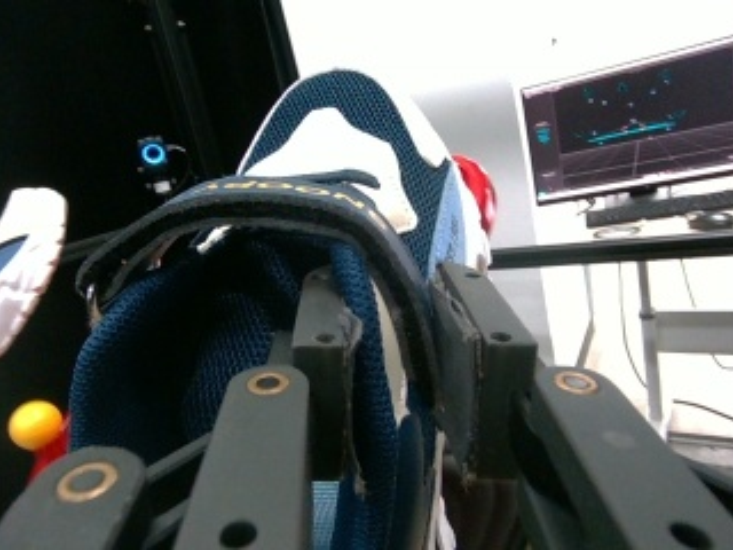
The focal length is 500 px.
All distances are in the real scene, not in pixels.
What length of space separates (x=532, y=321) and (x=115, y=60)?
1.50 metres

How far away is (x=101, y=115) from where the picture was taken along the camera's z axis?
128.2cm

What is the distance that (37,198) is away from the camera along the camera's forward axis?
13.42 inches

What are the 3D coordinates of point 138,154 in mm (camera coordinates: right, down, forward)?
(-637, -336, 1364)

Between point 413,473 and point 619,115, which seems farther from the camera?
point 619,115

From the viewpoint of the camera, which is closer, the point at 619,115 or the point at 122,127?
the point at 122,127

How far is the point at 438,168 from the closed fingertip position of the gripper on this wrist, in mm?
60

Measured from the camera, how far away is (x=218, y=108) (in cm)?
154.7

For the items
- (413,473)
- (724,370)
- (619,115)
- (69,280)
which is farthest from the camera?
(724,370)

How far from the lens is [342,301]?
0.09 m

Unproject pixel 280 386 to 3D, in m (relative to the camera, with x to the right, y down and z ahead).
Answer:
(-0.012, 0.015, 0.069)

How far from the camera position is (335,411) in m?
0.08

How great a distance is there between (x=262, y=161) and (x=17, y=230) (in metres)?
0.27

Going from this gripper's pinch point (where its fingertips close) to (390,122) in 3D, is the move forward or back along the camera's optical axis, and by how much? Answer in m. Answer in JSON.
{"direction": "forward", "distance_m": 0.051}

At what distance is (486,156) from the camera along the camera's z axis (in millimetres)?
1608

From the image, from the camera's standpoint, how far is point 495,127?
5.139ft

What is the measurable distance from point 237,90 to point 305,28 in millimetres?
335

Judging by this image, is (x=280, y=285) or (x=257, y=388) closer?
(x=257, y=388)

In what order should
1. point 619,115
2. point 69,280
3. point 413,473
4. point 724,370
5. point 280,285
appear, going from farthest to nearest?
point 724,370 → point 619,115 → point 69,280 → point 280,285 → point 413,473

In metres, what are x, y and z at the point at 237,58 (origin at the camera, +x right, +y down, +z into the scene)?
(-0.407, -0.680, 1.543)

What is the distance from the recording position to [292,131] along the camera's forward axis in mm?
166

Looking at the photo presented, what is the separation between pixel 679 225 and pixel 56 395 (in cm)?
154.9

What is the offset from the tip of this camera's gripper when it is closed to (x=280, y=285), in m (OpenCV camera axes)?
(-0.025, -0.004, 0.001)

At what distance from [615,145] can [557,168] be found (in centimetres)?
16.4

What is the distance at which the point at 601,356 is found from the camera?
1.99m

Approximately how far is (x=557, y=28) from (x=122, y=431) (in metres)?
1.64

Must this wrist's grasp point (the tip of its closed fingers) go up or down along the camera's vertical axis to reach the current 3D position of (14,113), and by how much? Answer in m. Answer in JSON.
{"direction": "up", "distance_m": 0.379}
